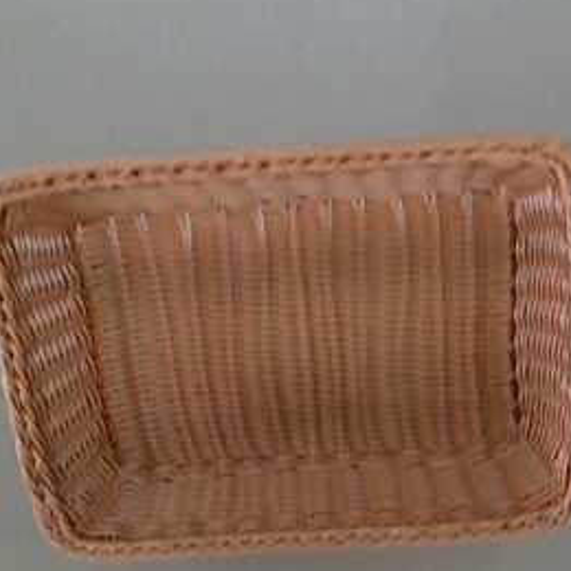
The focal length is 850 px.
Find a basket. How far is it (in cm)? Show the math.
Location: (288, 345)
Edges: (279, 149), (302, 546)
Span in pixels = √((302 - 279)² + (546 - 149)²) = 398 px
True span ≈ 23.9 cm
Depth = focal length · true span / span in pixels = 850 · 23.9 / 398 = 51.0 cm
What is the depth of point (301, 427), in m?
0.560
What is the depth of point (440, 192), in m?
0.514
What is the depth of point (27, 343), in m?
0.496
